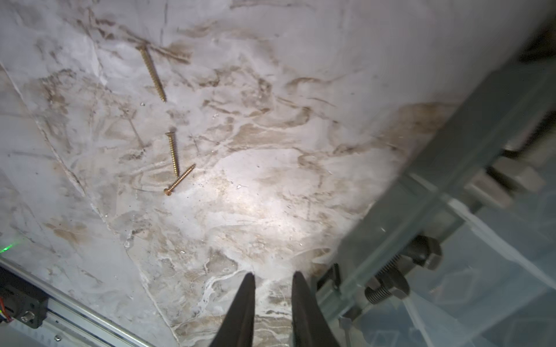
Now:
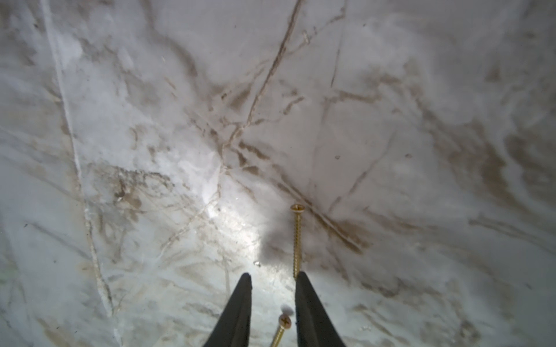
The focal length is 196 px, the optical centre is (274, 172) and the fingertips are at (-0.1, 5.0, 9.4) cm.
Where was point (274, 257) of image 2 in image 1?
[148, 93]
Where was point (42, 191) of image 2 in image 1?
[6, 123]
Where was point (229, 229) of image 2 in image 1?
[117, 87]
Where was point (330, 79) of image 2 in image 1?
out of view
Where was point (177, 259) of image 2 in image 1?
[100, 127]
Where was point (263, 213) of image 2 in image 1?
[129, 65]
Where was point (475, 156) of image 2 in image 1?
out of view
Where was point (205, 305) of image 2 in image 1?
[129, 153]
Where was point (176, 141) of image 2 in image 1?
[63, 39]
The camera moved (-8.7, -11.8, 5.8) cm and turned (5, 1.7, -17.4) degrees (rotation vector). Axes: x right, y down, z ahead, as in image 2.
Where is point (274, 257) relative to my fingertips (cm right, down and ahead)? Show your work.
In image 1: (148, 93)
Lens distortion: small
Corrected for the turn = (148, 93) rotated by (-5, -1.7, 17.4) degrees = (171, 77)
Shift in y = 77 − 257 = -180 px
Pixels from centre = 77 − 172 = -95 px
Depth = (focal length × move down − pixels from centre × move ahead) ÷ shift = (196 × (-11.8) − (-95) × 5.8) ÷ (-180) = (-2312.8 − (-551)) ÷ (-180) = -1761.8 ÷ (-180) = 9.8 cm
Right of the camera ≈ 0.0 cm
Down from the camera ≈ 4.0 cm
Offset = (right, down, depth) − fingertips = (0.0, 4.0, 9.8) − (-0.1, 5.0, 9.4) = (0.1, -1.0, 0.4) cm
If I closed now, would that point be between the fingertips? maybe
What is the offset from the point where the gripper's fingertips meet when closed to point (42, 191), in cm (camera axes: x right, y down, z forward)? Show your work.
In image 1: (6, 123)
Lens distortion: small
Corrected for the turn = (6, 123) rotated by (-5, -1.7, 17.4) degrees = (24, 61)
Shift in y = 61 − 191 = -130 px
Pixels from centre = 61 − 172 = -111 px
Depth = (focal length × move down − pixels from centre × move ahead) ÷ shift = (196 × (-11.8) − (-111) × 5.8) ÷ (-130) = (-2312.8 − (-643.8)) ÷ (-130) = -1669 ÷ (-130) = 12.8 cm
Right of the camera = (x − centre x) × depth ÷ focal length = (42 − 274) × 12.8 ÷ 196 = -15.2 cm
Down from the camera = (y − centre y) × depth ÷ focal length = (191 − 172) × 12.8 ÷ 196 = 1.2 cm
Offset = (right, down, depth) − fingertips = (-15.2, 1.2, 12.8) − (-0.1, 5.0, 9.4) = (-15.1, -3.8, 3.4) cm
If I closed now, would that point be between the fingertips? no
